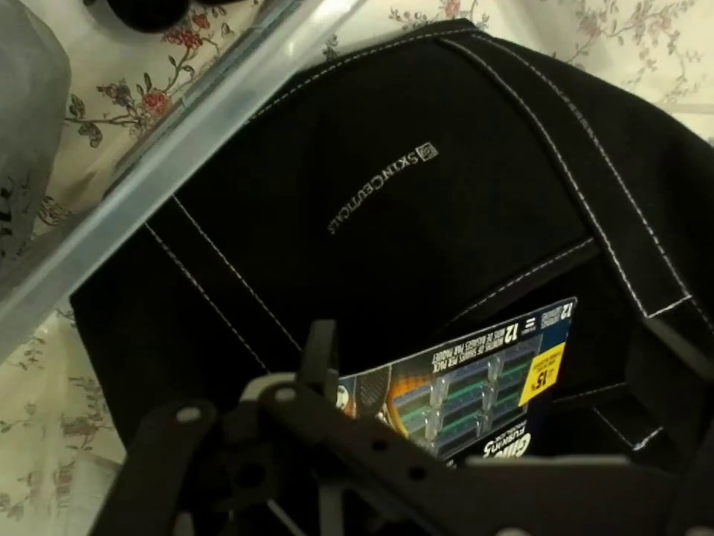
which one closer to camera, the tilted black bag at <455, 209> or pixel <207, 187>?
the tilted black bag at <455, 209>
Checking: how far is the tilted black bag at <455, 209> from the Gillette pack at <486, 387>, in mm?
98 mm
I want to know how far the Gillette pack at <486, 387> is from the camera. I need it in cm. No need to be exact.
29 cm
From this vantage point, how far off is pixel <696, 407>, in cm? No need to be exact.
12 cm
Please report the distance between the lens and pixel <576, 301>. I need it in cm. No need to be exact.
33 cm
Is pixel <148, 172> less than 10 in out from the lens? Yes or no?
yes
